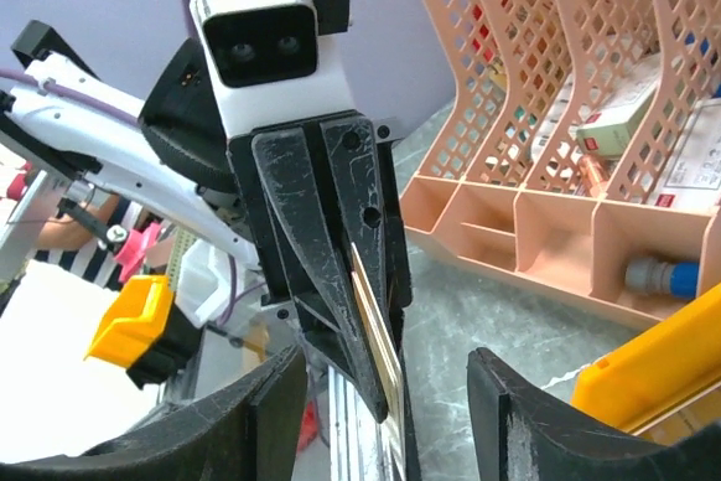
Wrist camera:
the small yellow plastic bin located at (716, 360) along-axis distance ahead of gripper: 0.09 meters
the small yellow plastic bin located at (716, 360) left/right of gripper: Right
